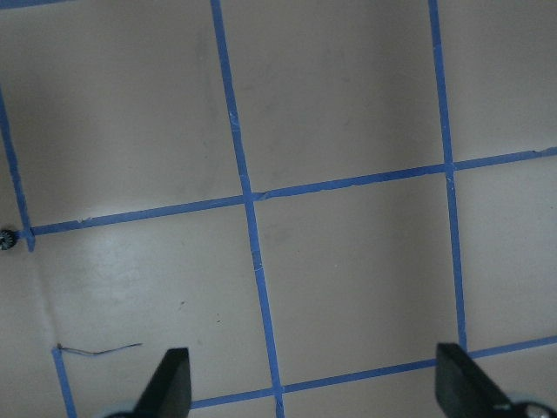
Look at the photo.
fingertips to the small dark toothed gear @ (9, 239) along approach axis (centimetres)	28.5
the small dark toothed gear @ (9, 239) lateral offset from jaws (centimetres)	31.2 left
